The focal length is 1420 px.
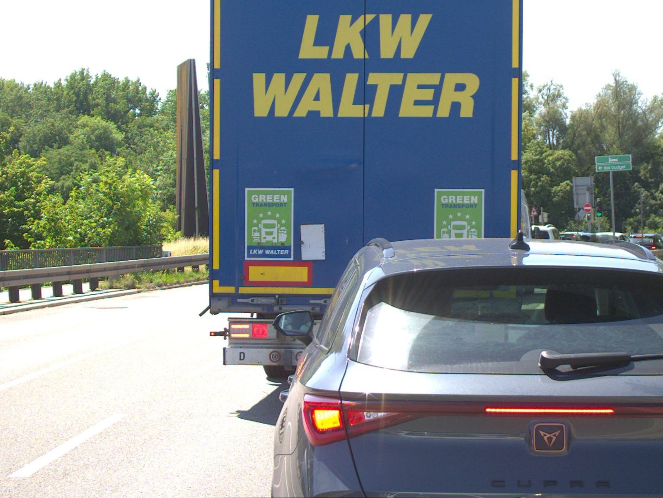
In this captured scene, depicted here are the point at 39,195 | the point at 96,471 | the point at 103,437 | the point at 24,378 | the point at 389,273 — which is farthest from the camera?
the point at 39,195

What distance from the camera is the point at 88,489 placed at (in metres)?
8.19

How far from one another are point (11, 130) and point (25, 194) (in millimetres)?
3867

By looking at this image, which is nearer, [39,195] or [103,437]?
[103,437]

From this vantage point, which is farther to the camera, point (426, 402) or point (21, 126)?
point (21, 126)

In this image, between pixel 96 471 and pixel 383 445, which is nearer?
pixel 383 445

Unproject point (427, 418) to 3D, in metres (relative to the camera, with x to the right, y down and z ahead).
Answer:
(0.28, 0.50, 4.19)

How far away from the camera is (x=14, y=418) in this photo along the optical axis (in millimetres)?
11476

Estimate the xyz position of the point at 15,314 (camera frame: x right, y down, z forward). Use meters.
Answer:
(-5.66, 1.16, 25.36)

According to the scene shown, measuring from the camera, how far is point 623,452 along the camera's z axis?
418cm

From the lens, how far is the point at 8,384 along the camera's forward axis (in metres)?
13.8

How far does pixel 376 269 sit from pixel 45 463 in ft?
14.6

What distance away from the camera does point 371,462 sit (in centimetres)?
420

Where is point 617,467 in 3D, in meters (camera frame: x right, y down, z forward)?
(0.85, 0.64, 4.21)

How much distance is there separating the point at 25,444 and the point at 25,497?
2.09 m

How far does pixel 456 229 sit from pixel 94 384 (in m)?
4.32

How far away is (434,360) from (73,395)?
9.06 m

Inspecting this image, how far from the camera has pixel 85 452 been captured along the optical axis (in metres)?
9.63

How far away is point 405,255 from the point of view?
5.49 meters

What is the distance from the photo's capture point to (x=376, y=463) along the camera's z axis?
424 cm

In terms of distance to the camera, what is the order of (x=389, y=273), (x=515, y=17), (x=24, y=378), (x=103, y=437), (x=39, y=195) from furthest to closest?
(x=39, y=195)
(x=24, y=378)
(x=515, y=17)
(x=103, y=437)
(x=389, y=273)

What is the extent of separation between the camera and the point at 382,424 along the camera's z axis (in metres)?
4.24

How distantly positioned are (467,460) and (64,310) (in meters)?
23.2
